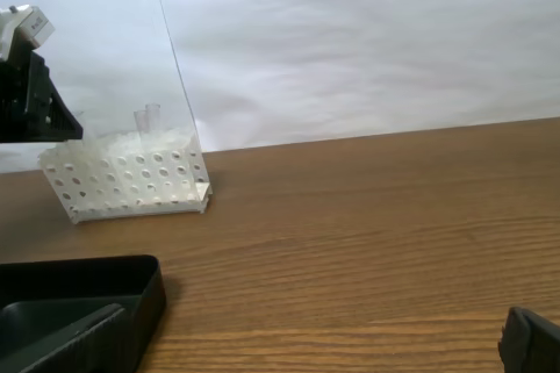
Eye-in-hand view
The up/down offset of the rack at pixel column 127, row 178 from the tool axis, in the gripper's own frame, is 10.6cm down.
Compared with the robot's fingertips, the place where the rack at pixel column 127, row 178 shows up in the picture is higher.
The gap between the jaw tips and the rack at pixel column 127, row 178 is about 43.0cm.
